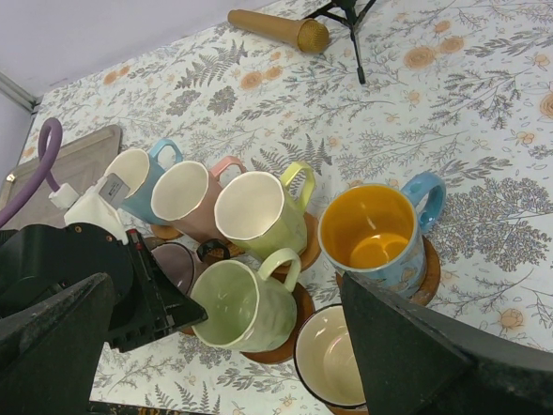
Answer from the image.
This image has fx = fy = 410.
(1) how much distance between gripper fingers and the pink mug at x=187, y=190
In millimetres, please.
Solution: 367 millimetres
(2) Along the gripper's pointing direction, would the blue cup at x=372, y=225 lie beyond a 400 millimetres advance? True or false?
Solution: false
(3) Where does the blue cup at x=372, y=225 sit, left or right, with respect to the gripper?
Solution: right
